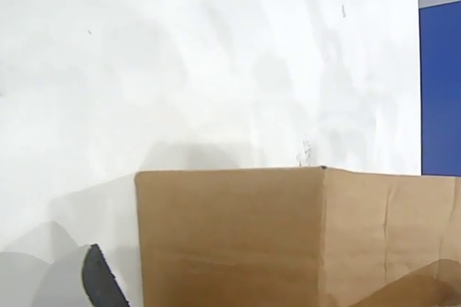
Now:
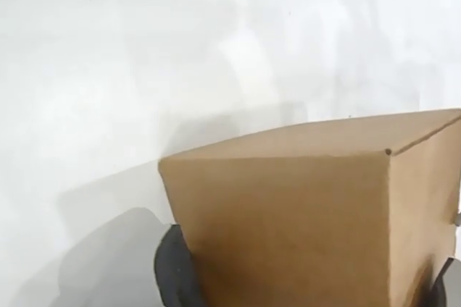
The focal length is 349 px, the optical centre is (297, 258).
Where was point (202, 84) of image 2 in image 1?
[179, 104]
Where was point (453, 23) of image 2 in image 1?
[396, 54]
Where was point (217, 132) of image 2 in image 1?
[192, 145]
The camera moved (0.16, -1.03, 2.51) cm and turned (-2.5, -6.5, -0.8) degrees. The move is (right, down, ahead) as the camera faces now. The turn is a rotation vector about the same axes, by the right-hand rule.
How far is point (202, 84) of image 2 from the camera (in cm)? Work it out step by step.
In image 1: (179, 104)
Lens distortion: small
Without the rotation = (179, 104) rotated by (2.5, 6.5, 0.8) degrees = (222, 89)
Shift in x = 222 - 202 = 20 px
Pixels from centre = 222 - 297 = -75 px
Depth = (focal length * move right - pixels from centre * move ahead) / shift = (349 * 0.16 - (-75) * 2.51) / 20 = (55.84 - (-188.25)) / 20 = 244.09 / 20 = 12.2 cm
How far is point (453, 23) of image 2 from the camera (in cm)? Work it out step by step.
In image 1: (396, 54)
Lens distortion: too large to triangulate
Depth ≈ 36.6 cm
